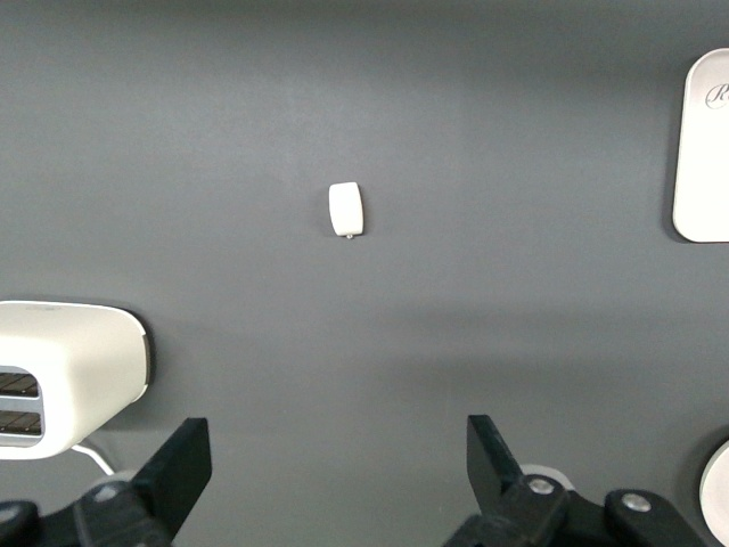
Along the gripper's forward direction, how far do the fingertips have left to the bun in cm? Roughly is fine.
Approximately 38 centimeters.
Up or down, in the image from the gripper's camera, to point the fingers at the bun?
Up.
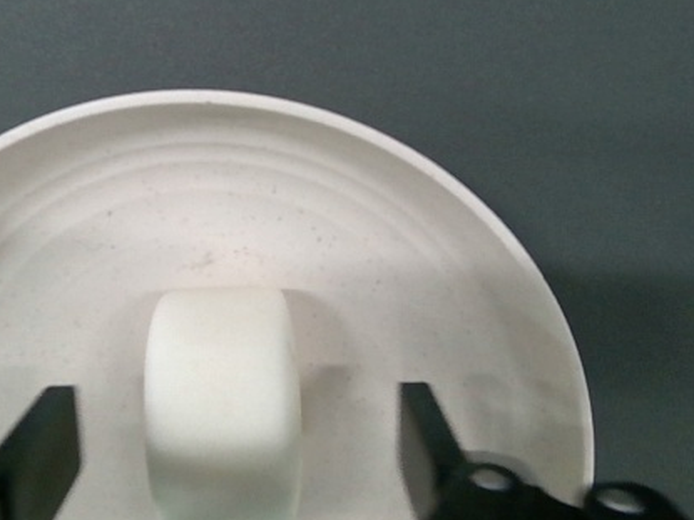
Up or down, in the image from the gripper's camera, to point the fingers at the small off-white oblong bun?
Up.
